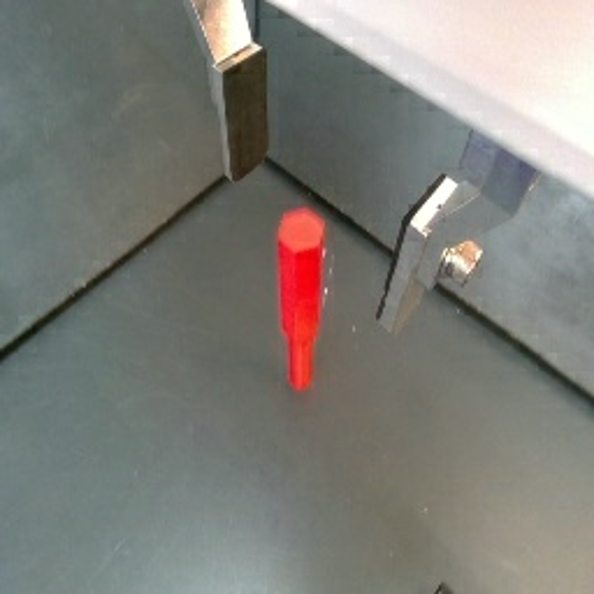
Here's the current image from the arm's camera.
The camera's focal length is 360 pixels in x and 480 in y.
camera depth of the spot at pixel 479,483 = 0.210 m
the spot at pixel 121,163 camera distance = 0.295 m
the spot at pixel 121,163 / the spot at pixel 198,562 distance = 0.232 m
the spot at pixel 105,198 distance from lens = 0.288 m
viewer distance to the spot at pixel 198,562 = 0.192 m
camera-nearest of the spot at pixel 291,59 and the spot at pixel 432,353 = the spot at pixel 432,353
